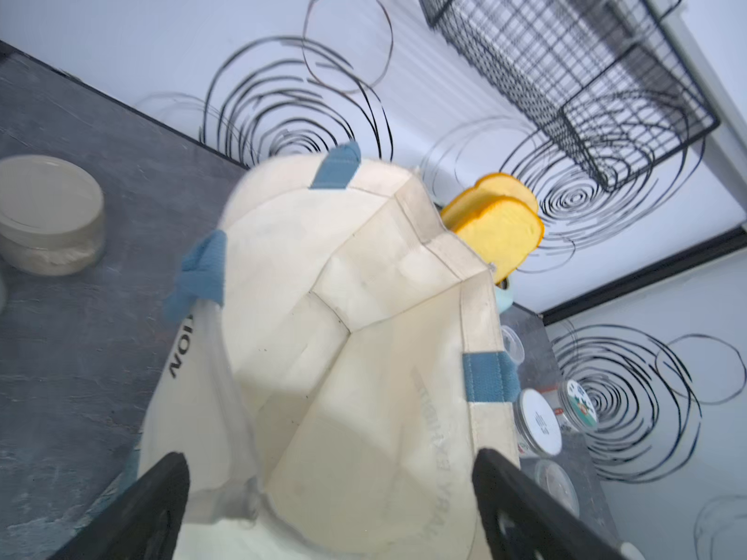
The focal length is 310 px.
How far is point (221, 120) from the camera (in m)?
0.487
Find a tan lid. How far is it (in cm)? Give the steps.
Location: (40, 204)
Edges: (35, 247), (43, 156)
Size in pixels = √((43 - 35)² + (247 - 156)²) = 91 px
Actual size ≈ 8.0 cm
Depth = focal length · actual size / size in pixels = 310 · 8.0 / 91 = 27.3 cm
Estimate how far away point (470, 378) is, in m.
0.267
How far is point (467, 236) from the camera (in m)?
0.388
